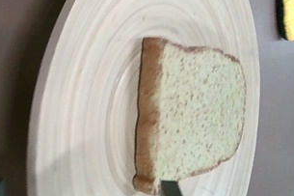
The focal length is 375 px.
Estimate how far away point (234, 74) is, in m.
0.348
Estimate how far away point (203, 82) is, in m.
0.305
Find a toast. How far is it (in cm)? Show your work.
Location: (195, 108)
Edge pixels: (186, 178), (194, 47)
Apparent size = √((194 - 186)² + (178 - 47)²) = 131 px
True size ≈ 10.3 cm
Depth = focal length · true size / apparent size = 375 · 10.3 / 131 = 29.5 cm
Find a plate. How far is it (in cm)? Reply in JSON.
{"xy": [83, 123], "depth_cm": 21.3}
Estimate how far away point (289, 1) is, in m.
0.599
